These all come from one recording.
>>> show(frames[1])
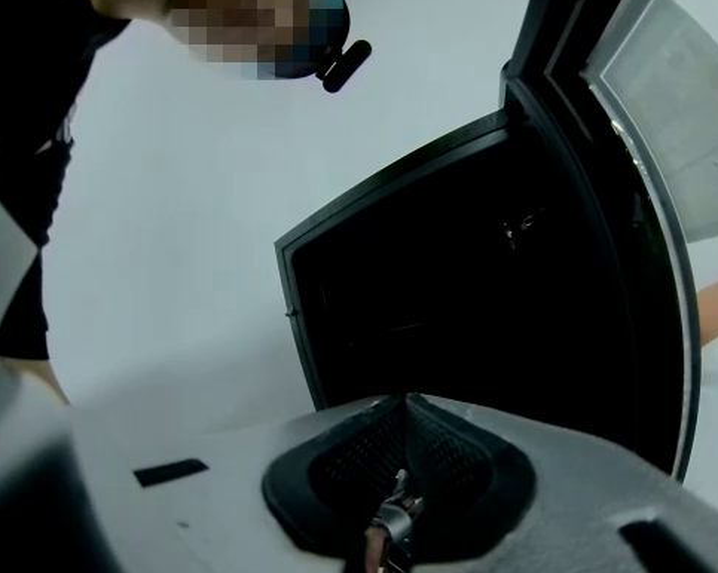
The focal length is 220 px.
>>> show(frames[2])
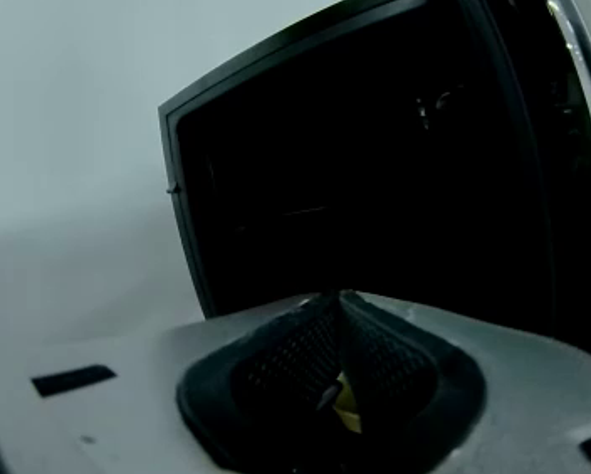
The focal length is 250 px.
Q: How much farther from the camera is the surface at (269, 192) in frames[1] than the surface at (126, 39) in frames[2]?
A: 269 mm
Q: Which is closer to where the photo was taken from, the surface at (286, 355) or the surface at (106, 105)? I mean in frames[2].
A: the surface at (286, 355)
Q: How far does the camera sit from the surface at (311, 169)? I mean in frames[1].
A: 748 mm
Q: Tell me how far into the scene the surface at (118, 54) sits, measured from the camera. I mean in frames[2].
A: 493 mm
